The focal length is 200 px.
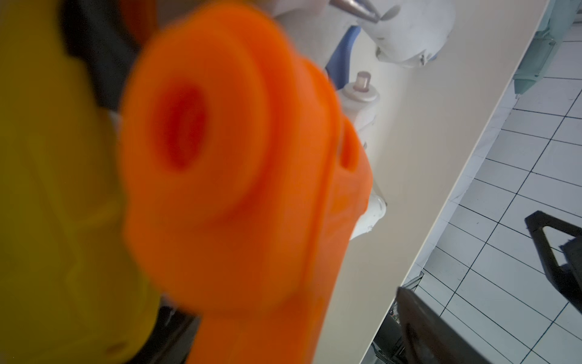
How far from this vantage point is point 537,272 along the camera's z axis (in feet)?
1.53

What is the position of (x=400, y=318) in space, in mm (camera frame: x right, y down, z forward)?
(43, 55, 88)

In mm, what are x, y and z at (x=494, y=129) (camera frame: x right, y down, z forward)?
(482, -122, 505)

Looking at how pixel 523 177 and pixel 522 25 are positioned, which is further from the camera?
pixel 523 177

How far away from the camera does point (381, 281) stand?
0.18 m

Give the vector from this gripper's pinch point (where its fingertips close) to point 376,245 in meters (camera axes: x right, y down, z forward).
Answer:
(0.071, 0.004, 0.095)

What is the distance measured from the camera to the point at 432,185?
0.16 meters

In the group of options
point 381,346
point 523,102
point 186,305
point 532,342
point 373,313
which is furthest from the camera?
point 523,102

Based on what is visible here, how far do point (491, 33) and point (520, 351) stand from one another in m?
0.70

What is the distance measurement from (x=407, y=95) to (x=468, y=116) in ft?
0.16

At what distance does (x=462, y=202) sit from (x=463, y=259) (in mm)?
150

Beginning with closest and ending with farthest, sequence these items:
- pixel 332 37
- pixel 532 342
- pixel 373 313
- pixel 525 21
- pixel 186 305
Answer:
pixel 186 305
pixel 332 37
pixel 525 21
pixel 373 313
pixel 532 342

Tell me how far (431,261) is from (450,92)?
624 mm

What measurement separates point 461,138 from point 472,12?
0.259 feet

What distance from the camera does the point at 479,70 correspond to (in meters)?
0.14

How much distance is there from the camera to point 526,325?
1.556 ft

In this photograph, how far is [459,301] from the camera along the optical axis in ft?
1.88

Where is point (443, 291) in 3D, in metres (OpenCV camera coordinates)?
(0.425, 0.302, 0.604)

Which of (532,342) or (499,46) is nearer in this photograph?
(499,46)

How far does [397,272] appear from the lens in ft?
0.58

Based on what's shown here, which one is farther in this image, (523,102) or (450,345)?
(523,102)

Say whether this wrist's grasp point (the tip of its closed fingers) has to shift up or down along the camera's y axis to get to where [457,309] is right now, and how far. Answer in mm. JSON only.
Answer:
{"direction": "down", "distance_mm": 286}

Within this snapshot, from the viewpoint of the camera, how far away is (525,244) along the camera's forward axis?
48.4 centimetres

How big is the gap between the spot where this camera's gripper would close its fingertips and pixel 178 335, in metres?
0.05

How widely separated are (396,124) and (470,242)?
0.57 meters

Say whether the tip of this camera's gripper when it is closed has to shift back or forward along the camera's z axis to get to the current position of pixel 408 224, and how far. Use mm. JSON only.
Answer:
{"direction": "forward", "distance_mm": 78}

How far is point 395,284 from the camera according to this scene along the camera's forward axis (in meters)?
0.18
